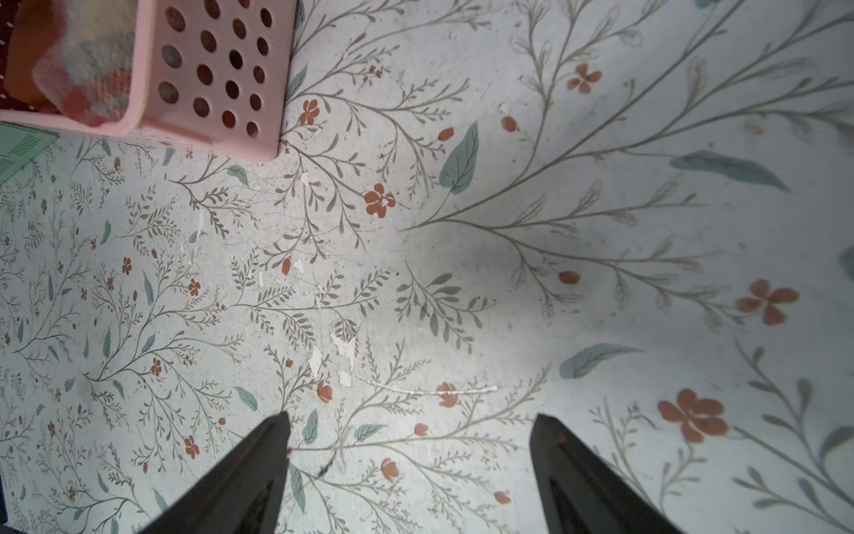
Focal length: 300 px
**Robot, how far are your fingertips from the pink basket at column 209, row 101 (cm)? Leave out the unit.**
18.7

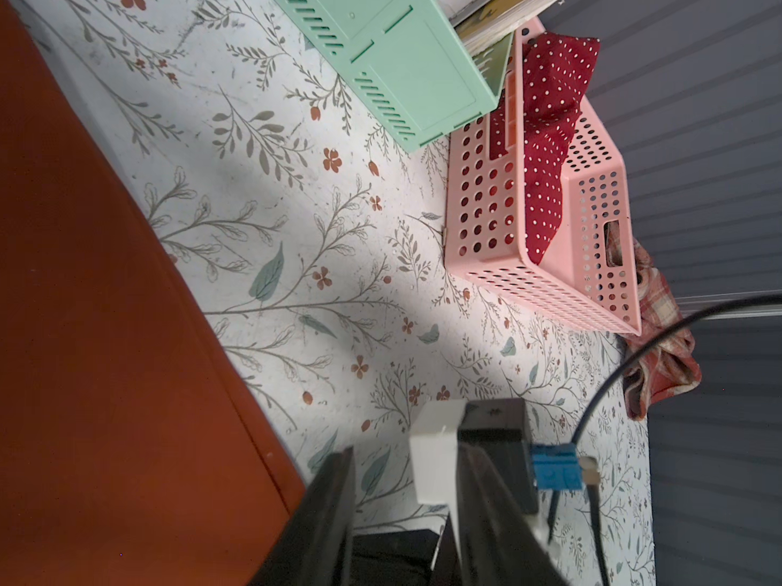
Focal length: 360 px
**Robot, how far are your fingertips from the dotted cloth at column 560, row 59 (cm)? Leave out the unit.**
39.6

